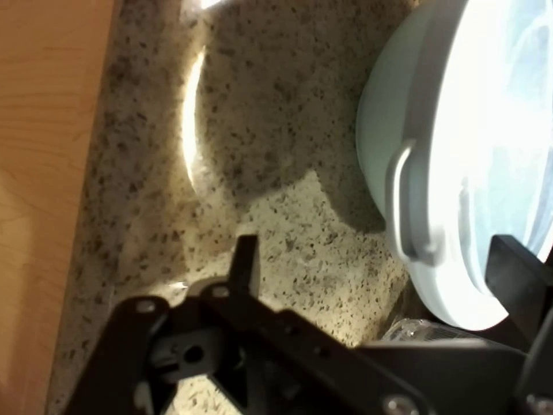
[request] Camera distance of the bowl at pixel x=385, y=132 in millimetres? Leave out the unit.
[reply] 191
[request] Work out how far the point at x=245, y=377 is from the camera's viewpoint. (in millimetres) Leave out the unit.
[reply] 103
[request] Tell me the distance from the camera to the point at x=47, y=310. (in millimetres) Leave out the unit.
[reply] 131
